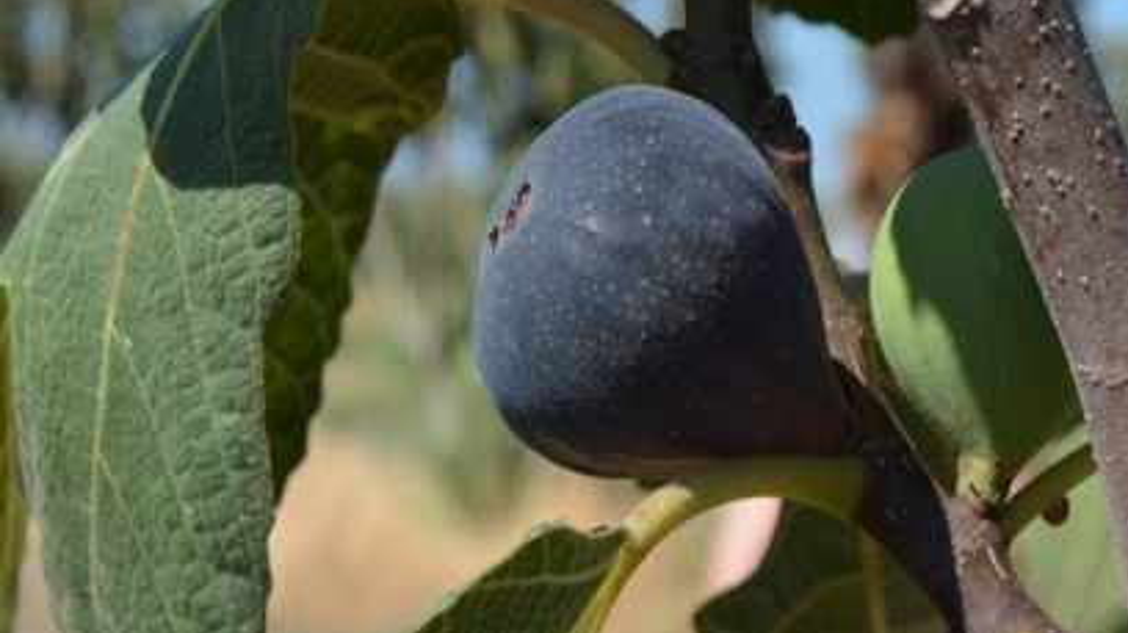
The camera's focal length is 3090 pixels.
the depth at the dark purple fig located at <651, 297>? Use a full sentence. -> Along the camera's viewing axis, the dark purple fig located at <651, 297> is 348 mm out.
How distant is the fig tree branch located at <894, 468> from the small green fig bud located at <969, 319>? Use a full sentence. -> The direct distance between the small green fig bud located at <969, 319> and the fig tree branch located at <894, 468> works out to 21 mm.
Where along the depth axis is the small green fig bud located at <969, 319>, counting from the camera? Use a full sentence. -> The small green fig bud located at <969, 319> has a depth from the camera of 361 mm.
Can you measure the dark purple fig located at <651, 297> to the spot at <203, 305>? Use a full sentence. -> The distance of the dark purple fig located at <651, 297> from the spot at <203, 305> is about 60 mm.
